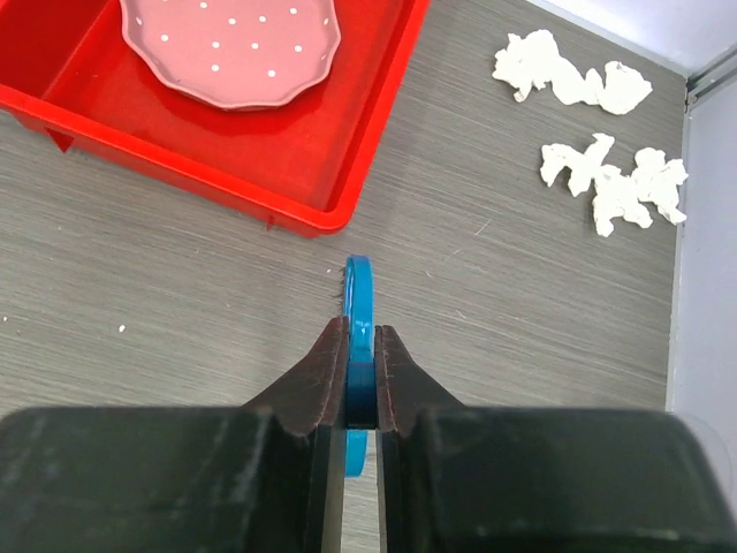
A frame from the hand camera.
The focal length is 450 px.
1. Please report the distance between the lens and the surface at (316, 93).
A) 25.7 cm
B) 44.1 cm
B)
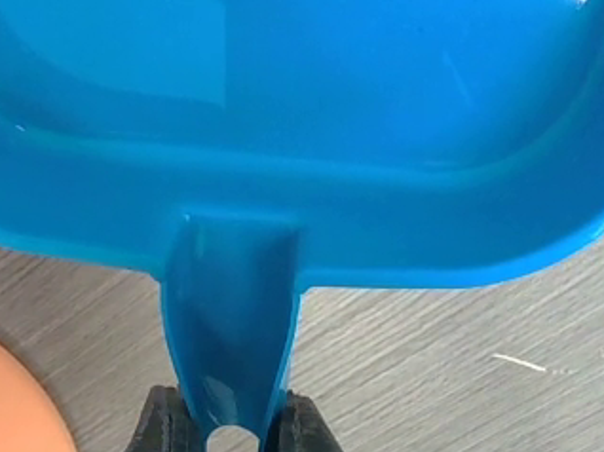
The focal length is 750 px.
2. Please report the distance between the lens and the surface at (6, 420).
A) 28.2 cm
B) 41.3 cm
A)
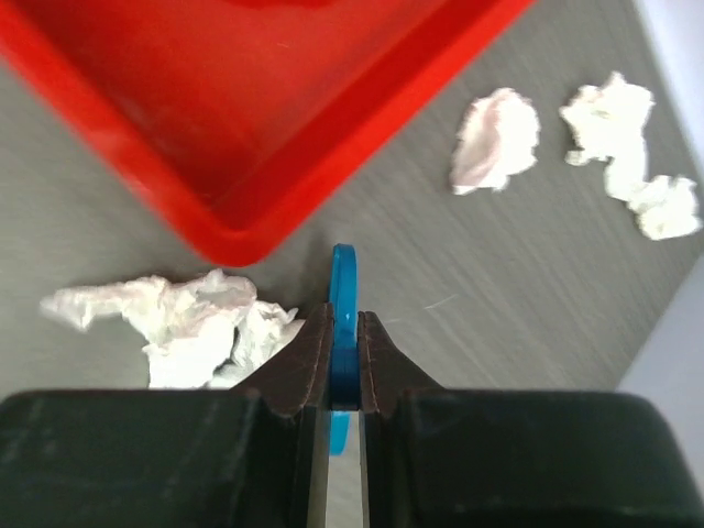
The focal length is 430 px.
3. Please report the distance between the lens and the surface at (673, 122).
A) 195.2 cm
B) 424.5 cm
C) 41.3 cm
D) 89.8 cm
C)
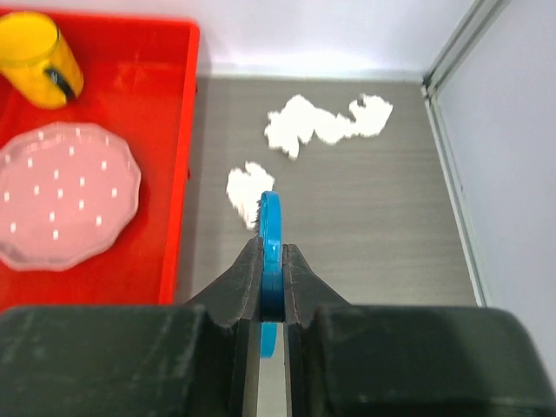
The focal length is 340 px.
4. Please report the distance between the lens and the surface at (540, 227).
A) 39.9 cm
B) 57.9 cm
A)
